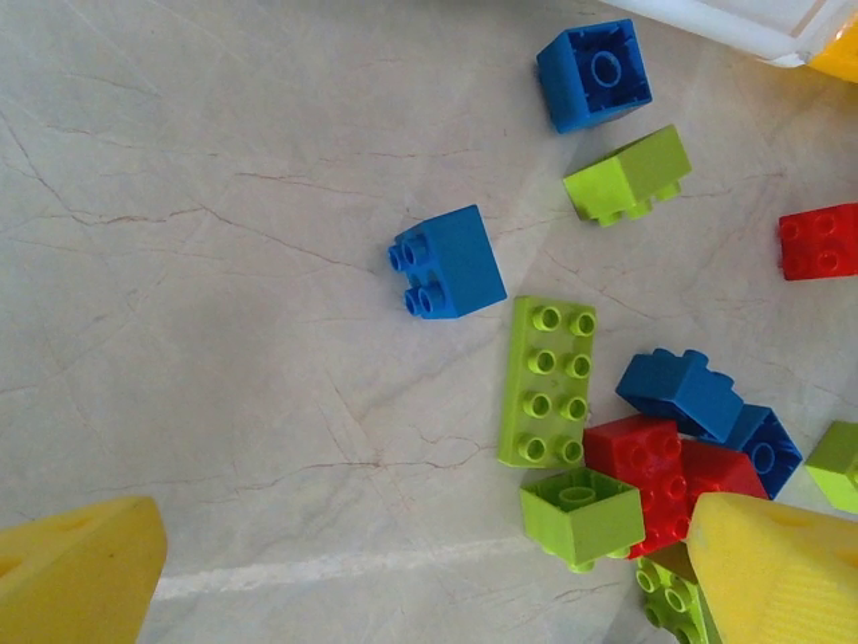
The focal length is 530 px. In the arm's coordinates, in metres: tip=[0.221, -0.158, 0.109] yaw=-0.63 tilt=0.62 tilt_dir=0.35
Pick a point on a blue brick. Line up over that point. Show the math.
Blue brick: pixel (445, 258)
Going straight down, the gripper lands at: (322, 439)
Offset right in the picture ~ 0.031 m
Offset up in the picture ~ 0.058 m
Picture right, in the arm's axes = (cos(yaw), sin(yaw)) = (cos(-0.63), sin(-0.63)) = (0.808, -0.589)
Picture up, in the arm's axes = (-sin(yaw), cos(yaw)) = (0.589, 0.808)
Move = offset right * picture right + offset up * picture up = 0.031 * (0.808, -0.589) + 0.058 * (0.589, 0.808) = (0.059, 0.029) m
Target = tip + move = (0.221, -0.158) + (0.059, 0.029) = (0.280, -0.129) m
Length of the move = sqrt(0.059**2 + 0.029**2) = 0.066 m
Lined up before moving (within 0.02 m)? 0.066 >= 0.02, so no
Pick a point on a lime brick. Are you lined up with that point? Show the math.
Lime brick: pixel (645, 171)
Going straight down, the gripper lands at: (322, 439)
Offset right in the picture ~ 0.108 m
Offset up in the picture ~ 0.093 m
Picture right, in the arm's axes = (cos(yaw), sin(yaw)) = (cos(-0.63), sin(-0.63)) = (0.808, -0.589)
Picture up, in the arm's axes = (-sin(yaw), cos(yaw)) = (0.589, 0.808)
Move = offset right * picture right + offset up * picture up = 0.108 * (0.808, -0.589) + 0.093 * (0.589, 0.808) = (0.142, 0.012) m
Target = tip + move = (0.221, -0.158) + (0.142, 0.012) = (0.363, -0.146) m
Length of the move = sqrt(0.142**2 + 0.012**2) = 0.143 m
Lined up (within 0.02 m)? 0.143 >= 0.02, so no
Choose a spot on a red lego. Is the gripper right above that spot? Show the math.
Red lego: pixel (818, 238)
Going straight down, the gripper lands at: (322, 439)
Offset right in the picture ~ 0.221 m
Offset up in the picture ~ 0.079 m
Picture right, in the arm's axes = (cos(yaw), sin(yaw)) = (cos(-0.63), sin(-0.63)) = (0.808, -0.589)
Picture up, in the arm's axes = (-sin(yaw), cos(yaw)) = (0.589, 0.808)
Move = offset right * picture right + offset up * picture up = 0.221 * (0.808, -0.589) + 0.079 * (0.589, 0.808) = (0.225, -0.066) m
Target = tip + move = (0.221, -0.158) + (0.225, -0.066) = (0.446, -0.224) m
Length of the move = sqrt(0.225**2 + (-0.066)**2) = 0.234 m
Lined up (within 0.02 m)? 0.234 >= 0.02, so no
